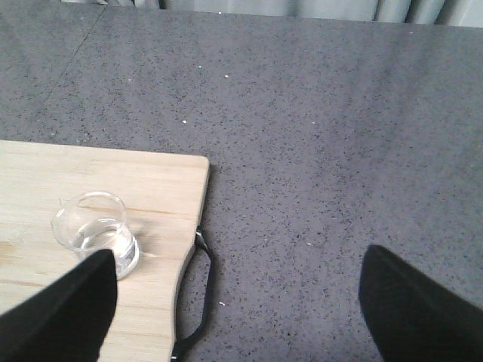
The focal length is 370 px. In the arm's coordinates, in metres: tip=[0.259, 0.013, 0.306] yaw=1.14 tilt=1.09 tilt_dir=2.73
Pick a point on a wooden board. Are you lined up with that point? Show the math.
Wooden board: pixel (160, 186)
Going straight down, the gripper lands: below the image
Gap right in the image ≈ -0.084 m
Gap up in the image ≈ 0.175 m
Image right, in the arm's axes = (cos(yaw), sin(yaw)) = (cos(1.14), sin(1.14)) = (0.418, 0.909)
Image up, in the arm's axes = (-sin(yaw), cos(yaw)) = (-0.909, 0.418)
Move = gap right × image right + gap up × image up = -0.084 × (0.418, 0.909) + 0.175 × (-0.909, 0.418) = (-0.194, -0.003) m
Target = tip + move = (0.259, 0.013) + (-0.194, -0.003) = (0.065, 0.010) m
Length of the move = √((-0.194)² + (-0.003)²) = 0.194 m
Lined up (within 0.02 m)? 0.194 ≥ 0.02, so no
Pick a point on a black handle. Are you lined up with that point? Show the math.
Black handle: pixel (183, 345)
Going straight down, the gripper lands: below the image
Gap right in the image ≈ -0.050 m
Gap up in the image ≈ 0.034 m
Image right, in the arm's axes = (cos(yaw), sin(yaw)) = (cos(1.14), sin(1.14)) = (0.418, 0.909)
Image up, in the arm's axes = (-sin(yaw), cos(yaw)) = (-0.909, 0.418)
Move = gap right × image right + gap up × image up = -0.050 × (0.418, 0.909) + 0.034 × (-0.909, 0.418) = (-0.052, -0.031) m
Target = tip + move = (0.259, 0.013) + (-0.052, -0.031) = (0.207, -0.018) m
Length of the move = √((-0.052)² + (-0.031)²) = 0.061 m
Lined up (within 0.02 m)? 0.061 ≥ 0.02, so no
